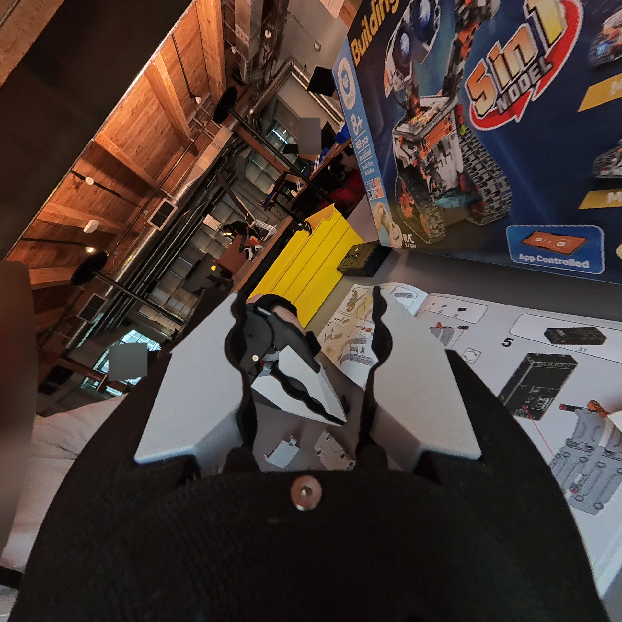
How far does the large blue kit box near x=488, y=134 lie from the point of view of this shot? About 159 mm.
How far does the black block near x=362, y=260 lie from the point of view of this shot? About 428 mm.
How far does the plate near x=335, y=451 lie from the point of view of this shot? About 249 mm.
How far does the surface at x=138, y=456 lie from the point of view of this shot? About 60 mm.
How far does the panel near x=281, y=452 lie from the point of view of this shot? About 301 mm.
